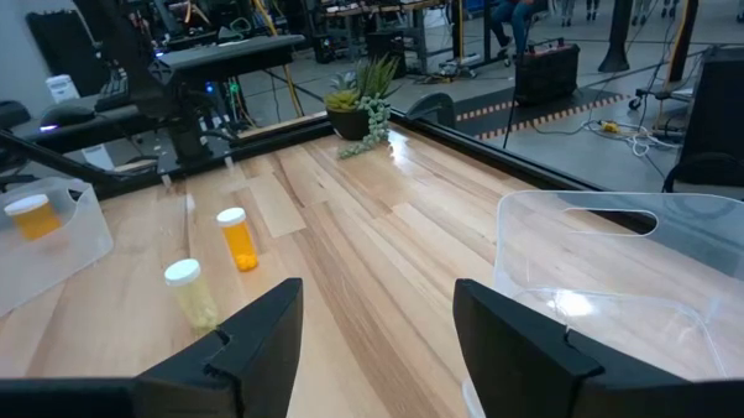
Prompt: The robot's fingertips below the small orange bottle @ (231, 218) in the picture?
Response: yes

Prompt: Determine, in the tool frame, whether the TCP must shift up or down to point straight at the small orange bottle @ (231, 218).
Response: down

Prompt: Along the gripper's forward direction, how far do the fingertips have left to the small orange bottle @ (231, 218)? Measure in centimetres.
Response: ~25.7 cm

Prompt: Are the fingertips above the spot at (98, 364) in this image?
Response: yes

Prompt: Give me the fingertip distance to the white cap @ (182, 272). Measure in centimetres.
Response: ~23.7 cm

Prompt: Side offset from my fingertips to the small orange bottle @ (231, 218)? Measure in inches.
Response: 4.7 in left

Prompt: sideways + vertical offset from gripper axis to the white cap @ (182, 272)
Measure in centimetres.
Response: 13.6 cm left; 8.4 cm down

